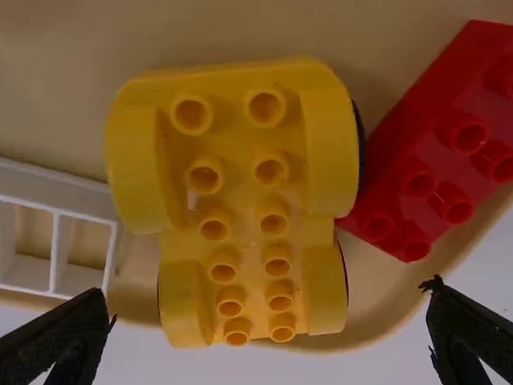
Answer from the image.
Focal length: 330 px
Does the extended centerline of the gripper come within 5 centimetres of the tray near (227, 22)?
no
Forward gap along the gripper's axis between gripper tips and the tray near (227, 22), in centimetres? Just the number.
2.4
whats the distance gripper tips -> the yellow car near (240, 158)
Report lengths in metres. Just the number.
0.045
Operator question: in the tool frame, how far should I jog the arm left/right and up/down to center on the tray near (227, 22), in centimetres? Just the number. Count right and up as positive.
(-1.1, 7.3)
